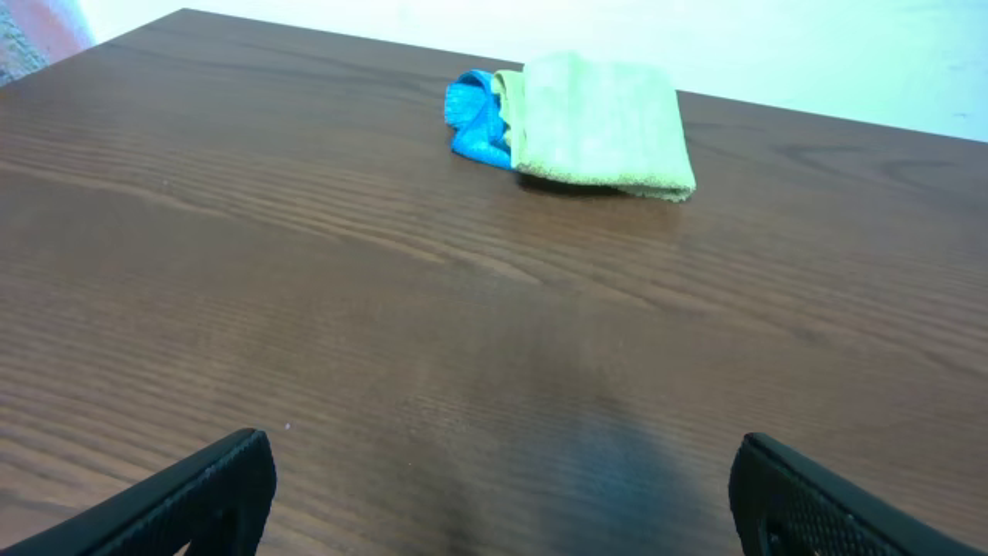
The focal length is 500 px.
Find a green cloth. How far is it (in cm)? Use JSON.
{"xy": [588, 110], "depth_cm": 38.9}
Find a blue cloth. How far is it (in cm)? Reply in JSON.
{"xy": [474, 121], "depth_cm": 42.5}
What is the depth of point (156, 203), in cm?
36.0
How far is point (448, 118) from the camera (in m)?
0.448
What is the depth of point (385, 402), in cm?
25.9
